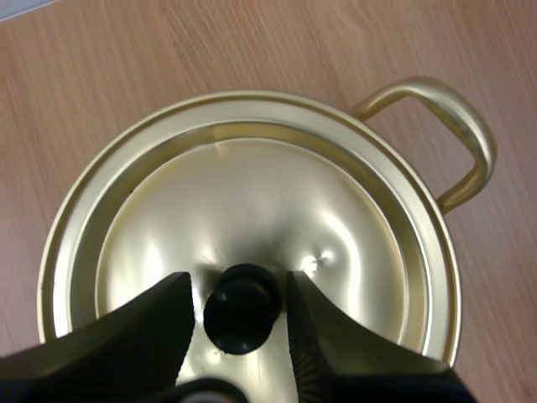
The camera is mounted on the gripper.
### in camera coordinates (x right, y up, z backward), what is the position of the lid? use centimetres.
-0.1, 0.8, -13.9

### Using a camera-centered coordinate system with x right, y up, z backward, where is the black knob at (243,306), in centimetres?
-1.0, -3.4, -10.4

